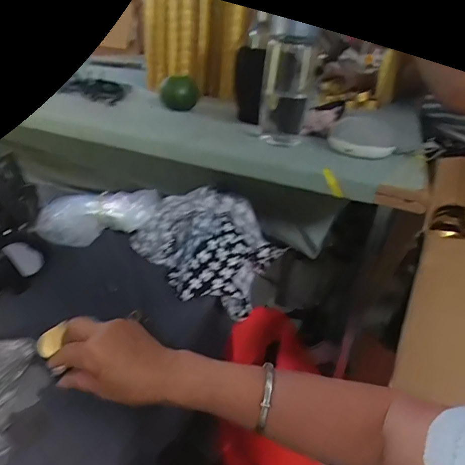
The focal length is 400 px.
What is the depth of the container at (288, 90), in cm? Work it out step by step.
Edges: (291, 39), (281, 141)
Real size ≈ 15.0 cm
Apparent size = sqrt((291 - 281)^2 + (141 - 39)^2) = 102 px
Depth = focal length * real size / apparent size = 400 * 15.0 / 102 = 58.8 cm
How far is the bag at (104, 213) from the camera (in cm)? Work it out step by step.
Edges: (34, 222), (153, 213)
Real size ≈ 19.2 cm
Apparent size = sqrt((153 - 34)^2 + (222 - 213)^2) = 119 px
Depth = focal length * real size / apparent size = 400 * 19.2 / 119 = 64.5 cm
